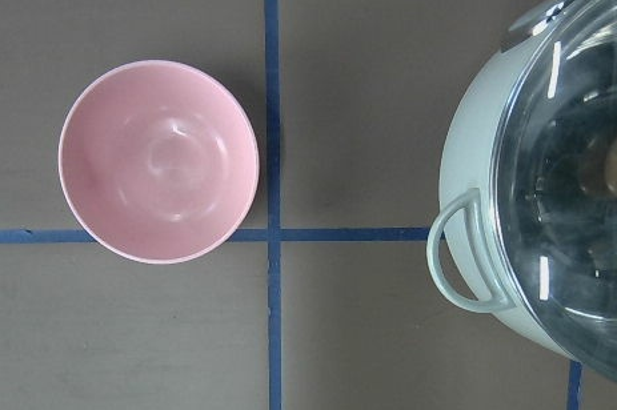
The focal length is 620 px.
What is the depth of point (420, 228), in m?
0.475
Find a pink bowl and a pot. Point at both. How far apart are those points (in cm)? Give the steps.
Pink bowl: pixel (159, 151), depth ≈ 45.7 cm
Pot: pixel (580, 220), depth ≈ 43.1 cm
Offset in the image plane ≈ 30.5 cm
Depth offset = 45.7 − 43.1 = 2.6 cm
Straight-line distance = √(offset in the image plane² + depth offset²) = √(30.5² + 2.6²) = 30.6 cm
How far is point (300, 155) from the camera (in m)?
0.466
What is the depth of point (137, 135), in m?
0.451
